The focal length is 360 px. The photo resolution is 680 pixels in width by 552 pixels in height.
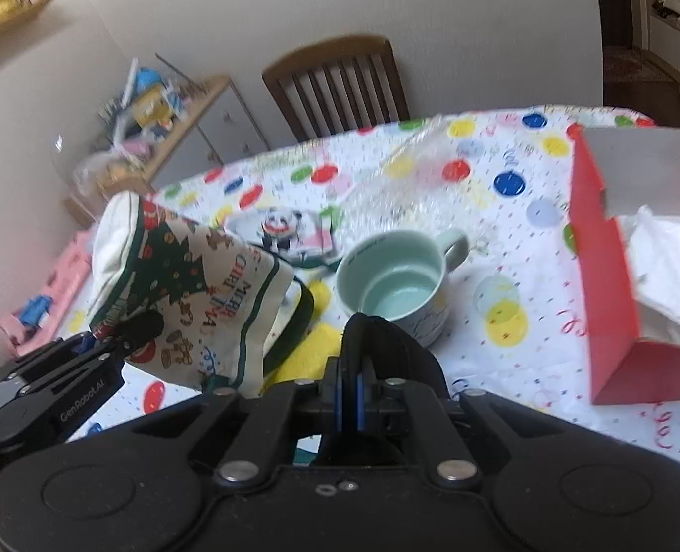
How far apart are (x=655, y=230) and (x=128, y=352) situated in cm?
42.0

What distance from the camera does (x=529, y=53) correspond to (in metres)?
0.92

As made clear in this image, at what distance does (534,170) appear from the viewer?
15.17 inches

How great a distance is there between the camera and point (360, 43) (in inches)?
36.60

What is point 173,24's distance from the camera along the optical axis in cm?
95.7

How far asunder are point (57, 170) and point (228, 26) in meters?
0.70

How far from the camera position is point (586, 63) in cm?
88.2

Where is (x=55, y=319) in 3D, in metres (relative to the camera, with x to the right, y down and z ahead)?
(-0.589, 0.089, 0.590)

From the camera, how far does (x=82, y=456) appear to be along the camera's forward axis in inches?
1.97

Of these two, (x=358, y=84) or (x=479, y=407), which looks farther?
(x=358, y=84)

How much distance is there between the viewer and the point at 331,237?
435 millimetres

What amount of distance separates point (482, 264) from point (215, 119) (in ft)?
3.29

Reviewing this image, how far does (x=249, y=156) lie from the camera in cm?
121.8

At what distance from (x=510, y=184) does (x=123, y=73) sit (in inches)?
53.49

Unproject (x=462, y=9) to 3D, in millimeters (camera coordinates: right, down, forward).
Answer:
(364, -810, 855)

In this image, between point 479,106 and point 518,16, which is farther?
point 479,106

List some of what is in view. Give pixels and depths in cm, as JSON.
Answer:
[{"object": "yellow cloth", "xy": [308, 352], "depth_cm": 33.5}, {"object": "panda-print cloth", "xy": [283, 233], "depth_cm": 41.7}, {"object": "pale green mug", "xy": [397, 283], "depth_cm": 33.2}, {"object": "open red box", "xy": [609, 298], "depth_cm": 19.5}]

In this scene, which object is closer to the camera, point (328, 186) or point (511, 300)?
point (511, 300)
